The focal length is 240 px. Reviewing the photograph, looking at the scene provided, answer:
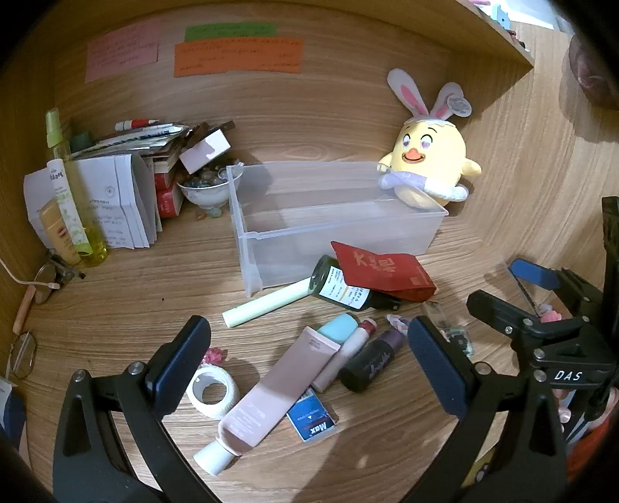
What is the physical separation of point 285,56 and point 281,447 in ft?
1.590

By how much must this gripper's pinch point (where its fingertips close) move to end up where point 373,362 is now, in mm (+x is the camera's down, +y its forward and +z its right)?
(52, 34, 50)

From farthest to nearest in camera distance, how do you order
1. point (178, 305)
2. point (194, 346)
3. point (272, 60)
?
point (272, 60) > point (178, 305) > point (194, 346)

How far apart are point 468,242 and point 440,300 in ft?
0.599

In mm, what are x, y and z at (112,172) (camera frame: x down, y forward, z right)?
(-88, 189, -221)

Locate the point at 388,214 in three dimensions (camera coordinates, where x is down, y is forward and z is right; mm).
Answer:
(-62, 389, 136)

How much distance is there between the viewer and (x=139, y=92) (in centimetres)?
24.6

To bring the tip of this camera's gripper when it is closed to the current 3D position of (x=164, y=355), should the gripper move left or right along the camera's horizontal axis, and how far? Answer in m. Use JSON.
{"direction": "left", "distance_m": 0.052}

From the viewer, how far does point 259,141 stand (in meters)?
0.378

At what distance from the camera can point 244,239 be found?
0.185 metres

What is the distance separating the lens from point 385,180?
380 millimetres

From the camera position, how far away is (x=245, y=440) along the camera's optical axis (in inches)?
4.77

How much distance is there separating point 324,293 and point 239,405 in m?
0.117

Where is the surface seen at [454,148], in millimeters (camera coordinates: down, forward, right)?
(-175, 325, 249)

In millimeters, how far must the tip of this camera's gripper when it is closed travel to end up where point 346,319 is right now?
93

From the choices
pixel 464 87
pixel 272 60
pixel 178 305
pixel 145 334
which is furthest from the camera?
pixel 464 87

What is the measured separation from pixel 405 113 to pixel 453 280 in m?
0.350

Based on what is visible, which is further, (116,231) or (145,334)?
(116,231)

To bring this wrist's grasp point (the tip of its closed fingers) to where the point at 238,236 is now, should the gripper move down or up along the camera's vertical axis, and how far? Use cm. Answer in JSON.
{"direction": "up", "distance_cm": 4.6}

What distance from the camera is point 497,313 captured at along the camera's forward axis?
0.109 metres

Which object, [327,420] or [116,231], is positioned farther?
[116,231]

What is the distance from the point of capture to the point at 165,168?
0.850 ft

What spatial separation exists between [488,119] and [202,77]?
1.644ft

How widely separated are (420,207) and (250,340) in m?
0.283

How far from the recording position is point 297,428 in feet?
0.445

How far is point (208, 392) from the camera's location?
0.153 m

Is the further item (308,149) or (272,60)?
(308,149)
